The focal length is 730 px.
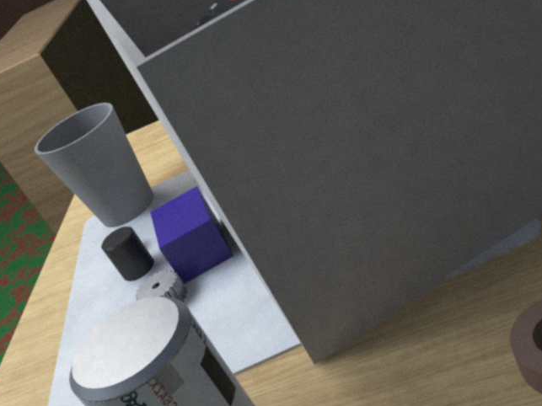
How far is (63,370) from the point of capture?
22.88 inches

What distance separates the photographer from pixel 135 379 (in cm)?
33.0

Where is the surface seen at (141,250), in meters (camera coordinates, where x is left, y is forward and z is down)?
(0.112, 0.638, 0.041)

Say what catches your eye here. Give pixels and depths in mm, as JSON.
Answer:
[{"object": "cylinder", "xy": [127, 253], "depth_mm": 629}, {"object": "cup", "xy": [98, 164], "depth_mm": 701}, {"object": "block", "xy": [190, 235], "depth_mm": 586}]

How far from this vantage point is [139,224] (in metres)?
0.728

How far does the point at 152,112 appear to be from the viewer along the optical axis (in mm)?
2111

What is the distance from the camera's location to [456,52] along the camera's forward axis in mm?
412

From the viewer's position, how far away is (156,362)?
1.091ft

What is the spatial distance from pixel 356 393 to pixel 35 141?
4.640 ft

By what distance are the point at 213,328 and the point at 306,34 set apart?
24.7 centimetres

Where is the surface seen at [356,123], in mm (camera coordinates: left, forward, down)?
(-48, 409, -45)

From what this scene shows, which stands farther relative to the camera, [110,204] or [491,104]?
[110,204]

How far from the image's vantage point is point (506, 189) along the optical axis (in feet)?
1.510

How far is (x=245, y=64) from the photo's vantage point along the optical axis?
1.233 feet

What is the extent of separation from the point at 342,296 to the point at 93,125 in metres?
0.407

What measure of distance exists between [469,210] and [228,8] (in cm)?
27.6
